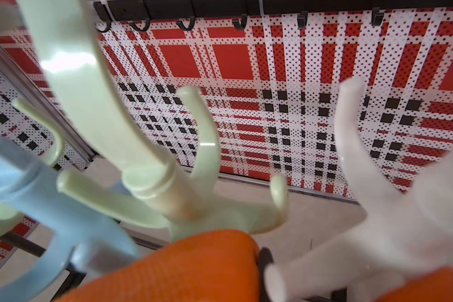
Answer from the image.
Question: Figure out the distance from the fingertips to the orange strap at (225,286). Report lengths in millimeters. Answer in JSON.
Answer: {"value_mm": 29}

